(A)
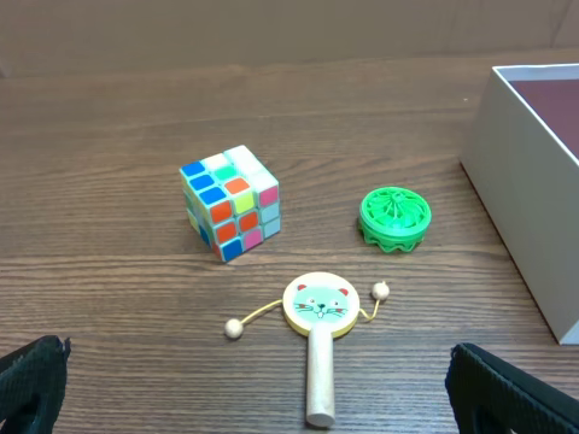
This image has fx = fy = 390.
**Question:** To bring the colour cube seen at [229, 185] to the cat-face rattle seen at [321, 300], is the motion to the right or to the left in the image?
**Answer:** Right.

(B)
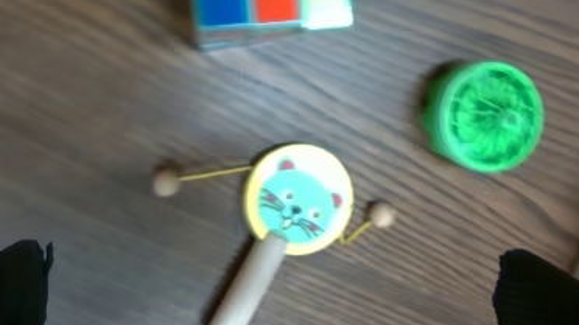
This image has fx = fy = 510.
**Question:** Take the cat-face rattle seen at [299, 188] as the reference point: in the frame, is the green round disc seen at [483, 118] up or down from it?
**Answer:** Up.

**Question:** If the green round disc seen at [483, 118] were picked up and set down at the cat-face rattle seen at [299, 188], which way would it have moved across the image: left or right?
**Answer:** Left.

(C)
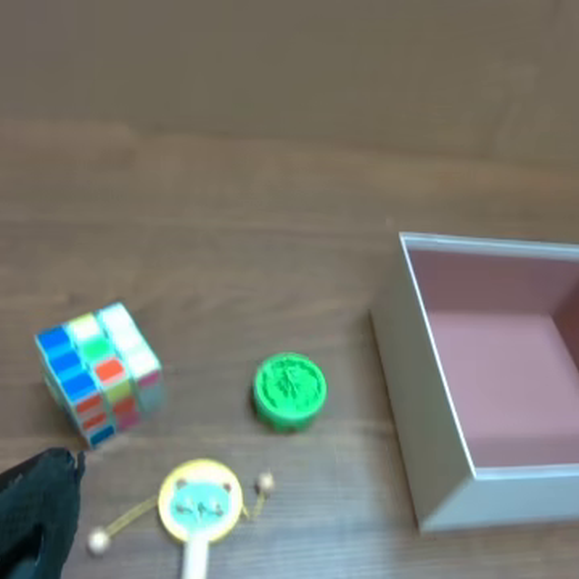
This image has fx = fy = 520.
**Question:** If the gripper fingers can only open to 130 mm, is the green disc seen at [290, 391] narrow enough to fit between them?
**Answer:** Yes.

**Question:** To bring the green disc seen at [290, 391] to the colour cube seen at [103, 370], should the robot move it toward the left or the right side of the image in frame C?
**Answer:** Left.

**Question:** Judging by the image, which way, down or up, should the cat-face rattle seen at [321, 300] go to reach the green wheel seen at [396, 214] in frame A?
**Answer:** Up.

